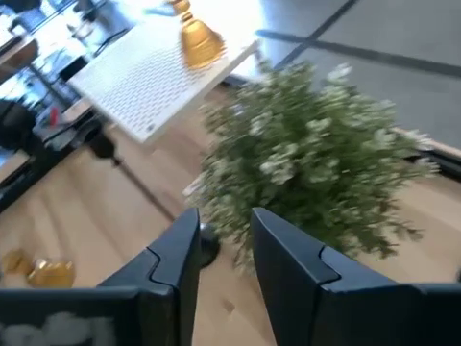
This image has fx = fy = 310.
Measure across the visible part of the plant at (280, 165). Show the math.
Actual span ≈ 16.2 cm
Edge pixels: (202, 173), (414, 154)
Span in pixels = √((414 - 202)² + (173 - 154)²) = 213 px
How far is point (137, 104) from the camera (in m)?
0.448
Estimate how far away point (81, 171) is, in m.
0.649
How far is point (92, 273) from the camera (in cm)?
47.5
